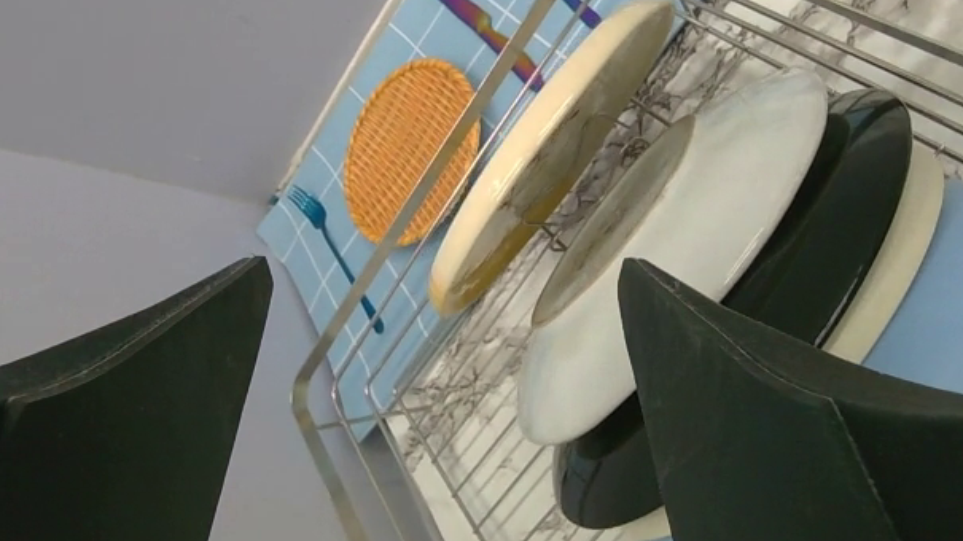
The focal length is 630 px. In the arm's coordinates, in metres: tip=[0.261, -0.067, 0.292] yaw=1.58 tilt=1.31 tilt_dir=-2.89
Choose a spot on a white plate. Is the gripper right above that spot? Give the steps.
White plate: pixel (699, 202)
Where the gripper would land: (795, 351)
Offset right in the picture ≈ 0.021 m (as if seen from straight overhead; perspective puts the point's pixel left of the landing spot)
Offset up in the picture ≈ 0.041 m
Picture right, in the arm's axes = (cos(yaw), sin(yaw)) = (cos(1.58), sin(1.58)) = (-0.009, 1.000)
Picture up, in the arm's axes = (-sin(yaw), cos(yaw)) = (-1.000, -0.009)
Move = offset right × picture right + offset up × picture up = 0.021 × (-0.009, 1.000) + 0.041 × (-1.000, -0.009) = (-0.041, 0.021) m
New position = tip + move = (0.261, -0.067) + (-0.041, 0.021) = (0.220, -0.046) m
Length of the move = √((-0.041)² + 0.021²) = 0.046 m
Lined up (within 0.02 m)? 0.046 ≥ 0.02, so no
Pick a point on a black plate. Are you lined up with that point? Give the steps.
Black plate: pixel (809, 269)
Where the gripper would land: (795, 351)
Offset right in the picture ≈ 0.056 m
Offset up in the picture ≈ 0.008 m
Picture right, in the arm's axes = (cos(yaw), sin(yaw)) = (cos(1.58), sin(1.58)) = (-0.009, 1.000)
Picture up, in the arm's axes = (-sin(yaw), cos(yaw)) = (-1.000, -0.009)
Move = offset right × picture right + offset up × picture up = 0.056 × (-0.009, 1.000) + 0.008 × (-1.000, -0.009) = (-0.009, 0.056) m
New position = tip + move = (0.261, -0.067) + (-0.009, 0.056) = (0.252, -0.011) m
Length of the move = √((-0.009)² + 0.056²) = 0.057 m
Lined up (within 0.02 m)? 0.057 ≥ 0.02, so no
